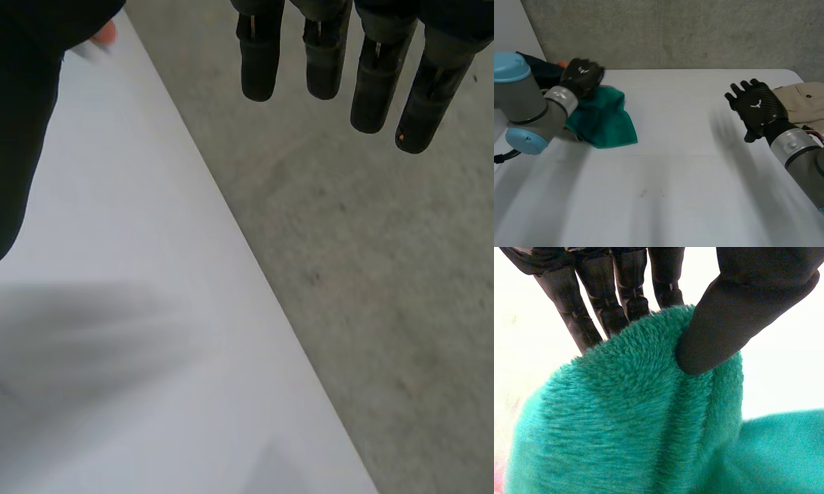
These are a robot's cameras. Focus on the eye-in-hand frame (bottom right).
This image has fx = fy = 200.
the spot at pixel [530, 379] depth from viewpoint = 47.7 centimeters
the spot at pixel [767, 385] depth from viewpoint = 31.7 centimeters
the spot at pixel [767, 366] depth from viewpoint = 35.0 centimeters
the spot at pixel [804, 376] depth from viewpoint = 27.9 centimeters
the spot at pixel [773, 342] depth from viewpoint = 39.3 centimeters
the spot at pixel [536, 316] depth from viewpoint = 48.1 centimeters
